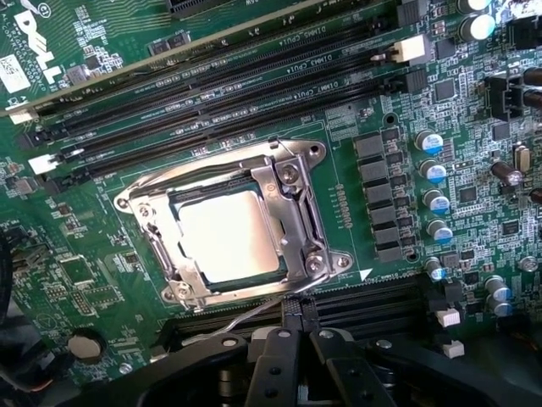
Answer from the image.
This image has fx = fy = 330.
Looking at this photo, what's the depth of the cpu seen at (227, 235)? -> 15.3cm
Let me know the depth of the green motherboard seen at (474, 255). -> 15.3cm
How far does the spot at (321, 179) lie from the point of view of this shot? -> 14.6cm
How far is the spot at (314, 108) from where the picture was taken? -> 12.9cm
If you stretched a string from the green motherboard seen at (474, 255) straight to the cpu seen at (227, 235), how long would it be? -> 11.5cm
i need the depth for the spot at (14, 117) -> 12.6cm
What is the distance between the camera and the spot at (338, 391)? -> 7.5cm
